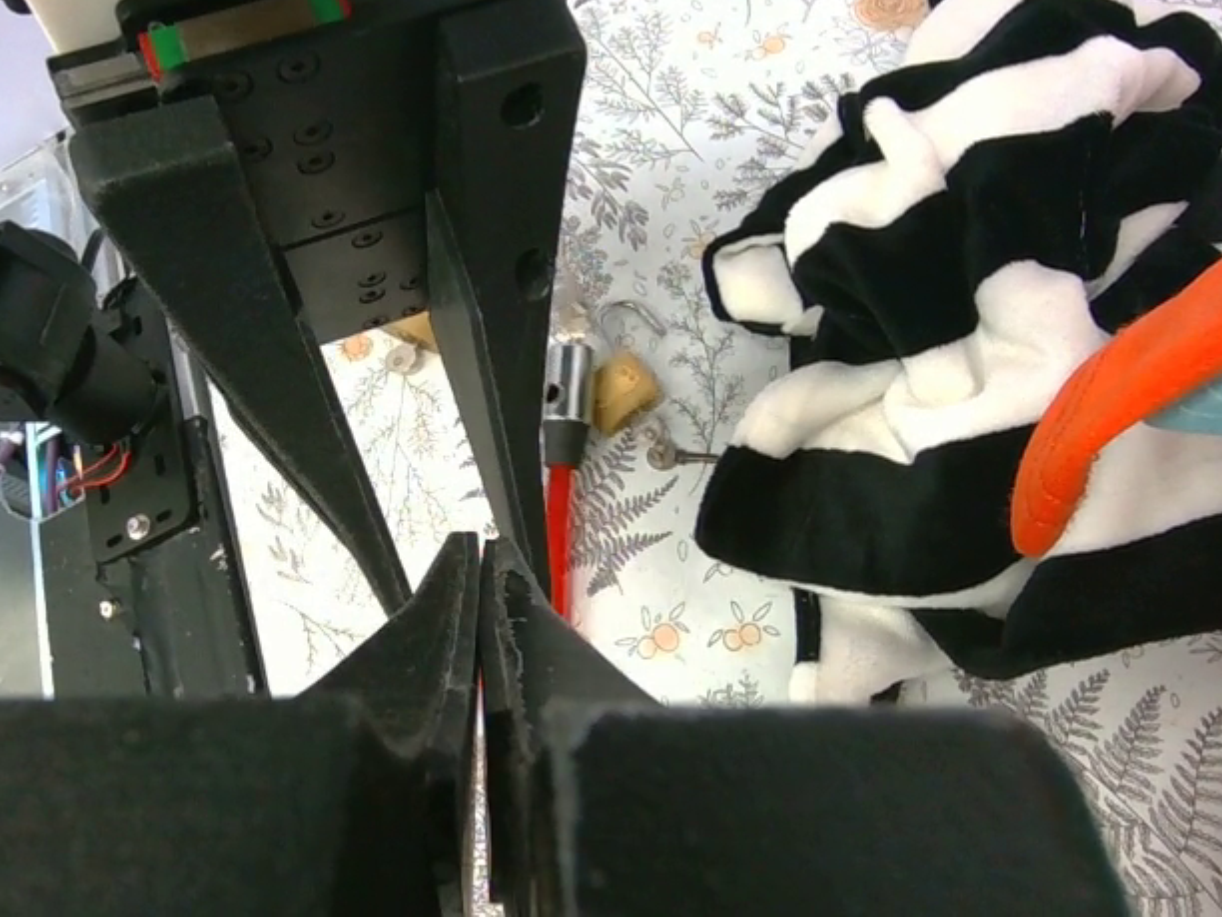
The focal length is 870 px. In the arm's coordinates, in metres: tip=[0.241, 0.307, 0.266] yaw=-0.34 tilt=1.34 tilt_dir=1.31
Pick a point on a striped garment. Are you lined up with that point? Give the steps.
Striped garment: at (1041, 172)
Where the gripper would land if it went straight down: (682, 736)
Error right in the image ~ 0.158 m
Error up in the image ~ 0.172 m
Image right, in the arm's axes = (cos(yaw), sin(yaw)) = (cos(-0.34), sin(-0.34)) = (0.943, -0.333)
Image up, in the arm's axes = (-sin(yaw), cos(yaw)) = (0.333, 0.943)
Move = error right * image right + error up * image up = 0.158 * (0.943, -0.333) + 0.172 * (0.333, 0.943) = (0.206, 0.110) m
New position = tip + move = (0.241, 0.307) + (0.206, 0.110) = (0.447, 0.417) m
Distance to move = sqrt(0.206**2 + 0.110**2) = 0.234 m
Lined up (within 0.02 m)? 0.234 >= 0.02, so no
